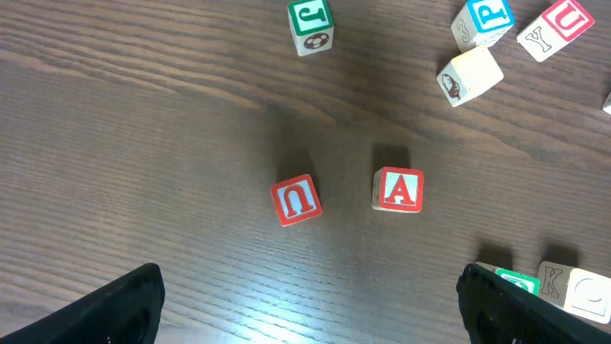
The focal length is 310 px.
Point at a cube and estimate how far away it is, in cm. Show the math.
Pixel: (472, 73)
Opposite edges: (458, 56), (480, 94)
Size in pixels = √((480 - 458)² + (94 - 56)²) = 44 px
Physical size ≈ 3.3 cm
Depth = focal length · physical size / size in pixels = 310 · 3.3 / 44 = 23.2 cm
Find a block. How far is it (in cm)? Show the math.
Pixel: (310, 19)
Opposite edges: (291, 30), (332, 20)
Size in pixels = √((332 - 291)² + (30 - 20)²) = 42 px
Physical size ≈ 3.2 cm
Depth = focal length · physical size / size in pixels = 310 · 3.2 / 42 = 23.6 cm
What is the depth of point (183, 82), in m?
0.263
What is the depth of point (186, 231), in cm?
24.6
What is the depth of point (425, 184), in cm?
24.8
